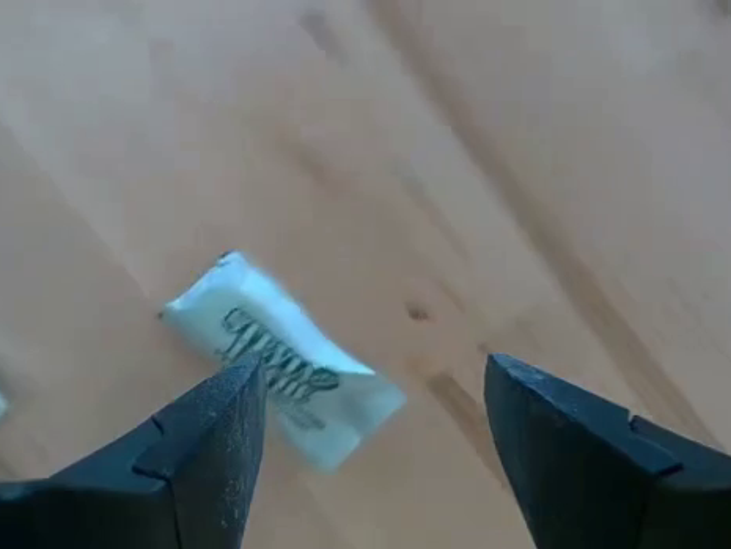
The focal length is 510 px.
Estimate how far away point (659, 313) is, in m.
0.133
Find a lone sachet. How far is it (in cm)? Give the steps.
Pixel: (293, 370)
Endpoints: (201, 276), (366, 436)
Apparent span = sqrt((366 - 201)^2 + (436 - 276)^2) = 230 px
True span ≈ 5.9 cm
Distance = focal length * true span / apparent span = 510 * 5.9 / 230 = 13.1 cm
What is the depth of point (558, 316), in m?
0.134
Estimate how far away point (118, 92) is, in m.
0.126
